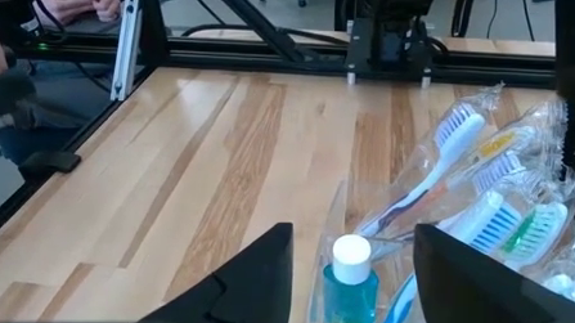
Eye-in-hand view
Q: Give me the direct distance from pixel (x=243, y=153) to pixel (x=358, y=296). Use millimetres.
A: Estimated: 262 mm.
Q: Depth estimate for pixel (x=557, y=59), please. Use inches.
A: Looks like 12.0 in.
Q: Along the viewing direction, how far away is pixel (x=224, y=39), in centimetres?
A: 68.5 cm.
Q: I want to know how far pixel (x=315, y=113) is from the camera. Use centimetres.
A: 53.5 cm from the camera.
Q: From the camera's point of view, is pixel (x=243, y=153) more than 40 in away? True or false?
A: false
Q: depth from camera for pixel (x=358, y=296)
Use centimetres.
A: Roughly 24.5 cm.
